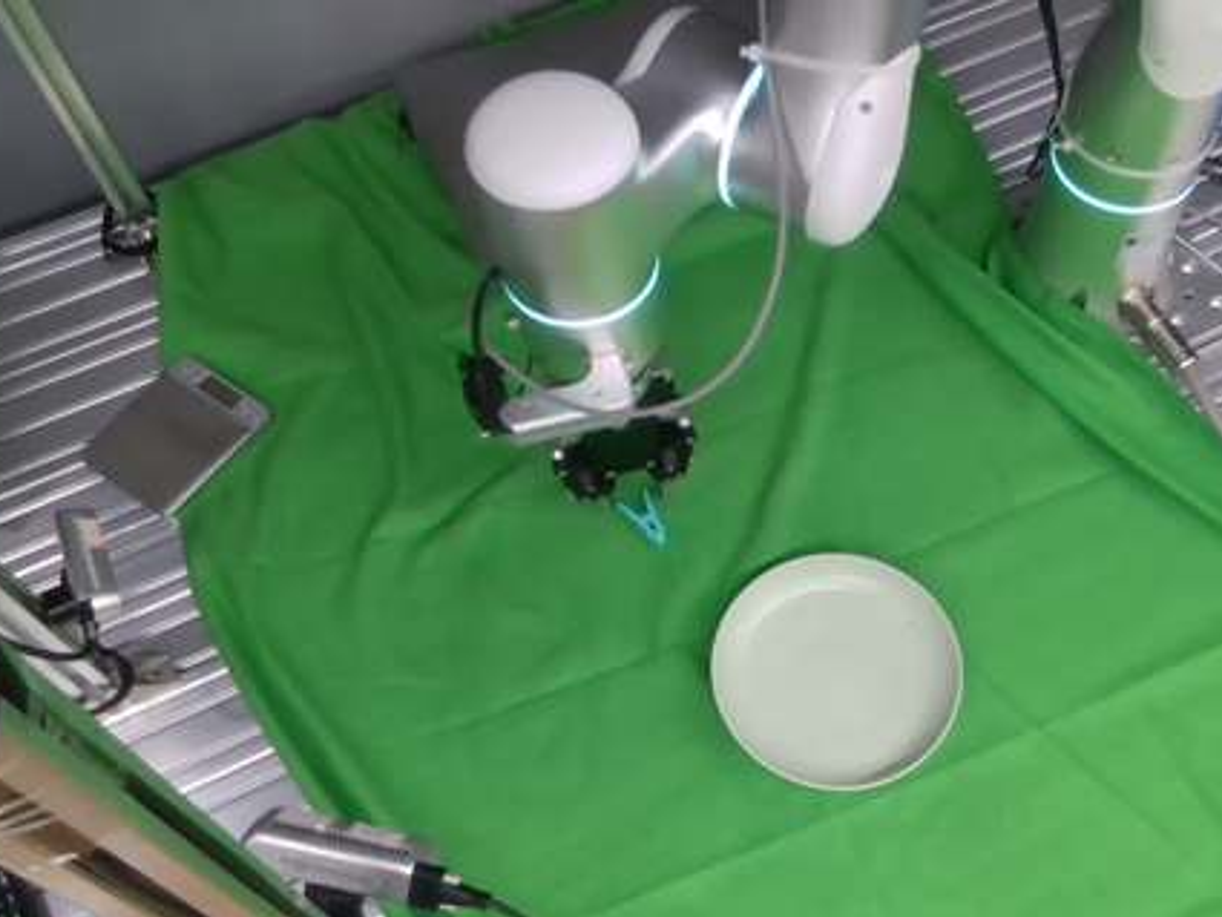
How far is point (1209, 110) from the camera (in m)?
0.999
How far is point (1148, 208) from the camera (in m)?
1.081
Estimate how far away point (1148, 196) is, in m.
1.068
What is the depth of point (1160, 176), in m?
1.049
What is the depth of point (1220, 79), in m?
0.969
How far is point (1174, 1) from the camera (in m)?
0.884
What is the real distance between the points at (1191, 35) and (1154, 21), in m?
0.030
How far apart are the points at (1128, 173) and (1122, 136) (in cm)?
3.8
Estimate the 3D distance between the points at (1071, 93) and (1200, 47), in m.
0.133
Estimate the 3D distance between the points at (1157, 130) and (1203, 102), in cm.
3.8
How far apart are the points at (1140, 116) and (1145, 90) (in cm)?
2.6
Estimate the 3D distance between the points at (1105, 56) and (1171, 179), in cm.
12.6
